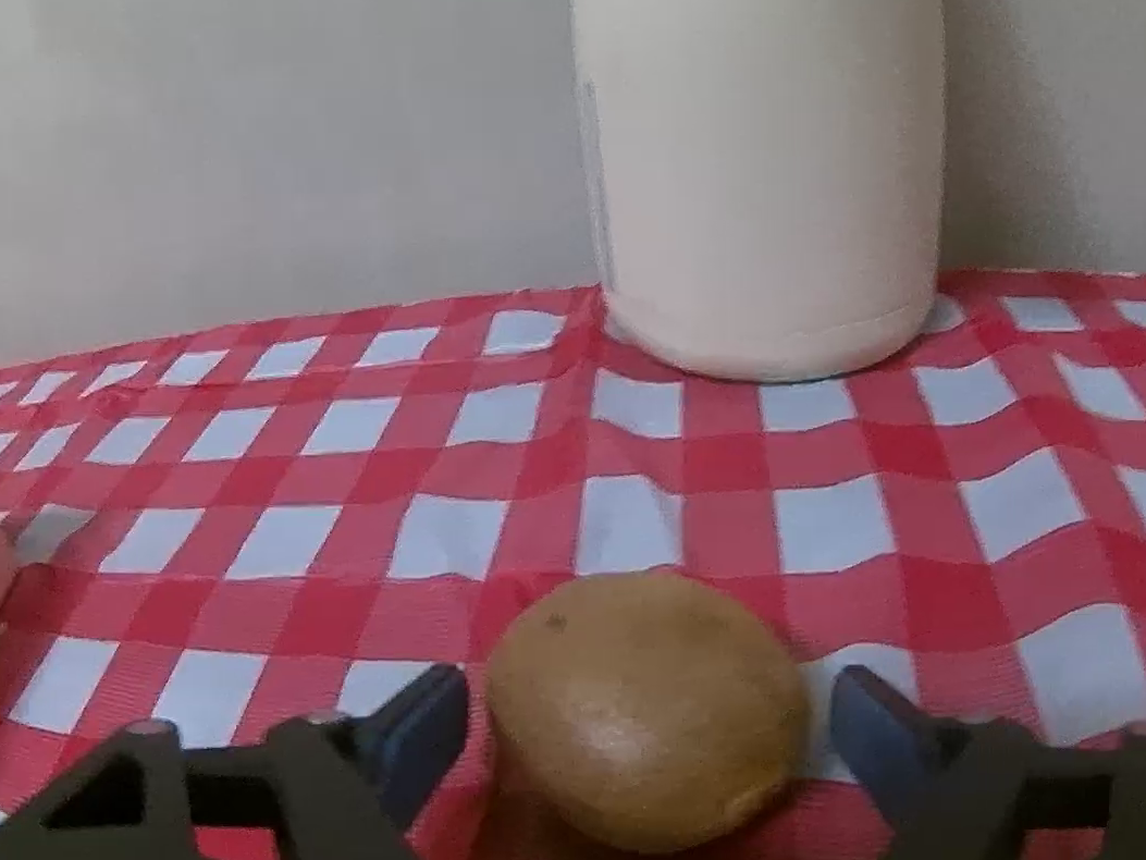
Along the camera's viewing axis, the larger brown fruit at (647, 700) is 128 mm out.
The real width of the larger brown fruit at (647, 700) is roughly 48 mm.
